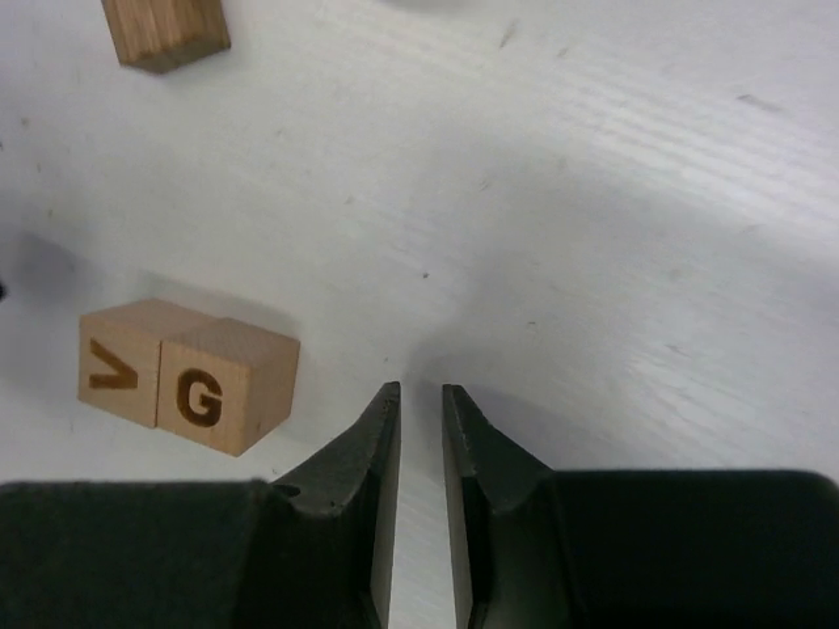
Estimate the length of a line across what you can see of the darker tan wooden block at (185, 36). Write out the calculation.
True size ≈ 3.1 cm
Edge pixels: (113, 36), (228, 36)
Size in the image = 228 - 113 = 115 px
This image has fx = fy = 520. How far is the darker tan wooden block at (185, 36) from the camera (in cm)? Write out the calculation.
Depth = focal length · true size / size in the image = 520 · 3.1 / 115 = 14.0 cm
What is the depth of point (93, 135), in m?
0.172
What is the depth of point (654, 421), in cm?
14.1
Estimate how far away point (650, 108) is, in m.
0.125
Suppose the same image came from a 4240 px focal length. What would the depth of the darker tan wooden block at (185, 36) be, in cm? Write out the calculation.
Depth = focal length · true size / size in the image = 4240 · 3.1 / 115 = 114.3 cm
